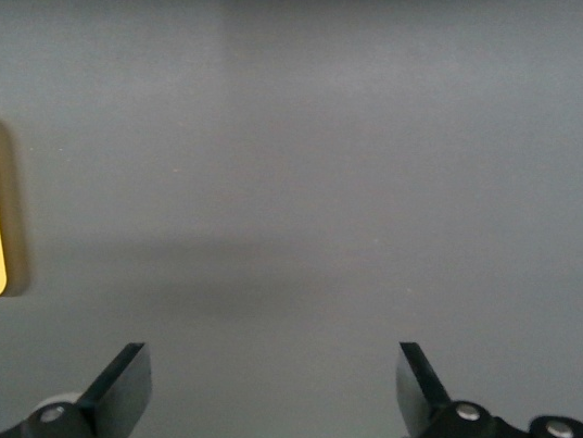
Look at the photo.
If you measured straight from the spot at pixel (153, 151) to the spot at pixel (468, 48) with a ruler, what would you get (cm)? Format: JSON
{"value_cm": 43.2}

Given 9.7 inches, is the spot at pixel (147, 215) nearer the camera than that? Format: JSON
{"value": false}

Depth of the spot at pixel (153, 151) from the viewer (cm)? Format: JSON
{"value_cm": 57.1}

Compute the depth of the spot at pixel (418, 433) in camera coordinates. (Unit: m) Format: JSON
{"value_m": 0.121}

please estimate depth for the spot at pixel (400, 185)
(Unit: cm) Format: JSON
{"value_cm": 56.3}

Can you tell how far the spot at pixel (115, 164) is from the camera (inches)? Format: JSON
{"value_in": 22.7}

